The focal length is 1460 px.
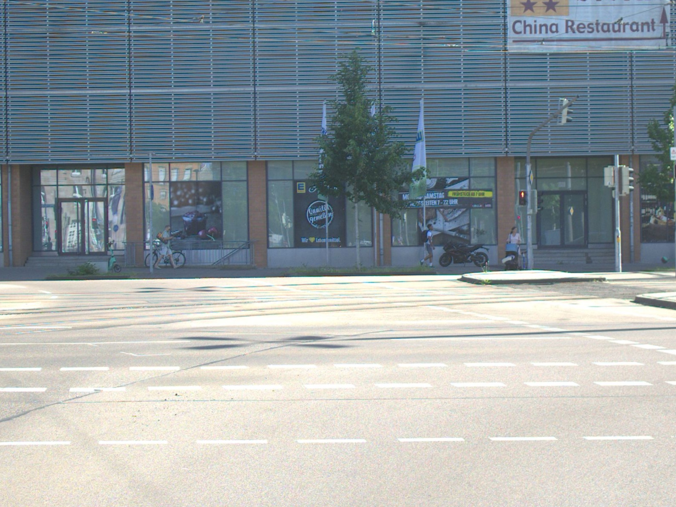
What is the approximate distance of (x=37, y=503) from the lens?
804 centimetres

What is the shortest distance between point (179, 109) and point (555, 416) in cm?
5228

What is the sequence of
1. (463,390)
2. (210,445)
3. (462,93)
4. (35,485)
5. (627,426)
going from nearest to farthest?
(35,485) → (210,445) → (627,426) → (463,390) → (462,93)

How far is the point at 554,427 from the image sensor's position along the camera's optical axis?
11.1 m

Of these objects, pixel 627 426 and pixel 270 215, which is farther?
pixel 270 215

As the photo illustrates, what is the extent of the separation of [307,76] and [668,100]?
50.4 feet

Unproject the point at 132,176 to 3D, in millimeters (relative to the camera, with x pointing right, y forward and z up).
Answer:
(-9271, 65638, 3450)

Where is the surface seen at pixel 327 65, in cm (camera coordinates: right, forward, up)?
(-45, 6260, 800)

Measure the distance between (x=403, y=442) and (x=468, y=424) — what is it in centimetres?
104

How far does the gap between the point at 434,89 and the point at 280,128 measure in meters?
6.79

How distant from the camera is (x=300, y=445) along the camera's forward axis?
10230 millimetres

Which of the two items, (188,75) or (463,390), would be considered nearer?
(463,390)

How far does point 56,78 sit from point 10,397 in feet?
171

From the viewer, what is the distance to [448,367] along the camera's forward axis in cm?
1510

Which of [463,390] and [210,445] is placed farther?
[463,390]

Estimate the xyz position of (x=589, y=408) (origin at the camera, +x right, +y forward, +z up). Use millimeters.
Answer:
(2101, 12228, -1285)

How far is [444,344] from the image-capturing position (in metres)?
17.6

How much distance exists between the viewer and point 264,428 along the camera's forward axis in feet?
35.5

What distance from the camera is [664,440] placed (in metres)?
10.6

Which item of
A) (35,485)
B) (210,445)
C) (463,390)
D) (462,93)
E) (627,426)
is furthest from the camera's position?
(462,93)

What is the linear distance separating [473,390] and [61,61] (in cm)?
5212

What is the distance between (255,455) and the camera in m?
9.70

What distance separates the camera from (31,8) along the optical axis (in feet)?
206
